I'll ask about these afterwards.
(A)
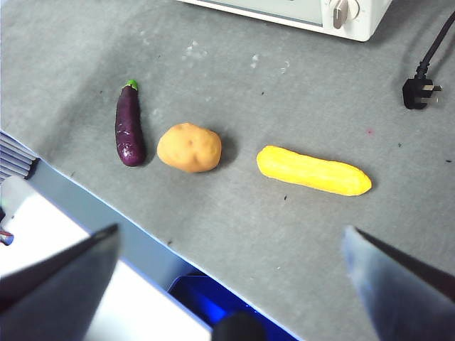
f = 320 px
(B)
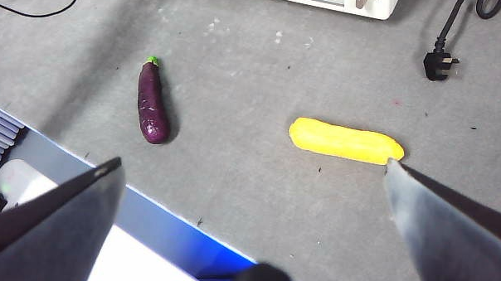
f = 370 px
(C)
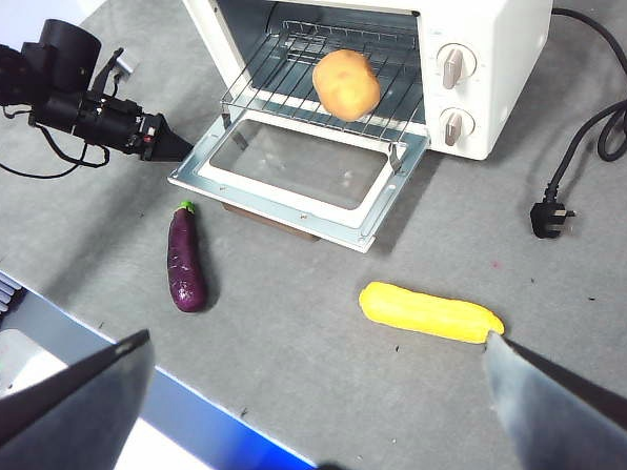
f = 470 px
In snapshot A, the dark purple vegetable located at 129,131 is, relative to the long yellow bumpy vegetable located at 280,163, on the left.
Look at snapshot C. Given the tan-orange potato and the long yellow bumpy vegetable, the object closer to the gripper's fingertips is the long yellow bumpy vegetable.
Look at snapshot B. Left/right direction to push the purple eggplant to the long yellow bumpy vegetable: right.
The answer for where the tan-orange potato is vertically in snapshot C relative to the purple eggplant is up.
